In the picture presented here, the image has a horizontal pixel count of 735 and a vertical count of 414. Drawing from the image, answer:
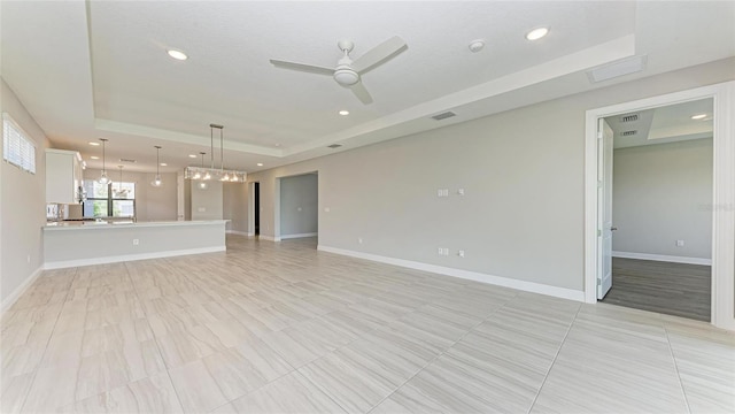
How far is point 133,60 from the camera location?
3037 millimetres

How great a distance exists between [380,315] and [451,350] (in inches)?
37.5

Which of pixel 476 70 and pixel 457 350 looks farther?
pixel 476 70

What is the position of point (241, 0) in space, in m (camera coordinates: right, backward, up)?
(-0.99, -2.17, 1.62)

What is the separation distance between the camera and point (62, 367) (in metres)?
2.10

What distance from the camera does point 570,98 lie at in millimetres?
3656

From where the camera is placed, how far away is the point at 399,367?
215cm

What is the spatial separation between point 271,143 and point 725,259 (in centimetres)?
769

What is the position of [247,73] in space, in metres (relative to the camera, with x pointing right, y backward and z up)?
(-1.45, -3.35, 1.62)

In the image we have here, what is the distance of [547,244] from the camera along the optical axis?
3881 millimetres

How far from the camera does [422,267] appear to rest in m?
5.38

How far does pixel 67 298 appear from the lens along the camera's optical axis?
3.67 meters

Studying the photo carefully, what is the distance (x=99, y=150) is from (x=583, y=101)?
390 inches

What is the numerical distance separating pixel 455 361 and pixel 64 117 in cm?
660

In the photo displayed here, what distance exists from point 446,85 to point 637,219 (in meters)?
6.31

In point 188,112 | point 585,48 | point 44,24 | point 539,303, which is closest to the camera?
point 44,24

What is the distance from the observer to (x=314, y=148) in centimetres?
683

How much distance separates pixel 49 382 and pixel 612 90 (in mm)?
6007

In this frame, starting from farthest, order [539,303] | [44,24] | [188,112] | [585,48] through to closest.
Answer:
[188,112] > [539,303] > [585,48] > [44,24]

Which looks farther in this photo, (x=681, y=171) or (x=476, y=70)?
(x=681, y=171)

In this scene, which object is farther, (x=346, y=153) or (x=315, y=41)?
(x=346, y=153)

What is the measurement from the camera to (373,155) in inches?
249

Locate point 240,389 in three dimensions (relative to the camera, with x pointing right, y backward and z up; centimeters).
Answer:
(-86, -188, -123)
